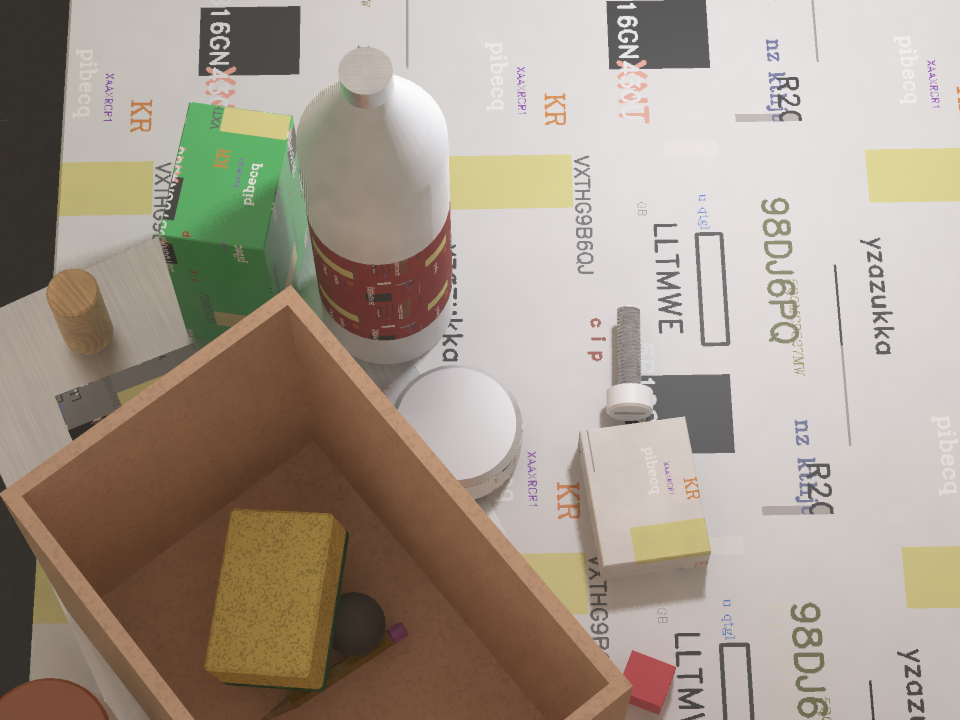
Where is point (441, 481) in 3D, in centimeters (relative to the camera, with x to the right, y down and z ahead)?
(-2.1, 6.7, 126.8)

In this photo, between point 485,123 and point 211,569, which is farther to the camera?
point 485,123

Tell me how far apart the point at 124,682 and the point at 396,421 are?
0.28 meters

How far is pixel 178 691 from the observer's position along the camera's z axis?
144.5cm

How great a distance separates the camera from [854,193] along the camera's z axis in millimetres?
1584

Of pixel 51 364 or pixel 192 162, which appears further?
pixel 51 364

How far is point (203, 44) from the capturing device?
5.350ft

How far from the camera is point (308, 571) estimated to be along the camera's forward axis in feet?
4.58

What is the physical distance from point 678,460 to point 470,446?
13.3 centimetres

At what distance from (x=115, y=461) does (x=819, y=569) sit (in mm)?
462

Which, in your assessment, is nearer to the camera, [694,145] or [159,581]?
[159,581]

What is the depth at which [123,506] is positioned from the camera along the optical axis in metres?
1.38

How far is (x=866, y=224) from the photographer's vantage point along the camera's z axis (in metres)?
1.57

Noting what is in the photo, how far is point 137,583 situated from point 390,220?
309 millimetres

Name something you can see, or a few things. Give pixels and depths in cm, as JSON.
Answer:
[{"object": "sponge", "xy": [277, 600], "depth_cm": 139.3}, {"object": "cylinder", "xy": [80, 311], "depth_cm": 147.7}]

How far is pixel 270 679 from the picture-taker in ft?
4.55

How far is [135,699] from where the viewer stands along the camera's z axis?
4.730 ft

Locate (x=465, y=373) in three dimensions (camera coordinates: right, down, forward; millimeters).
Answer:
(-9, 9, 1493)
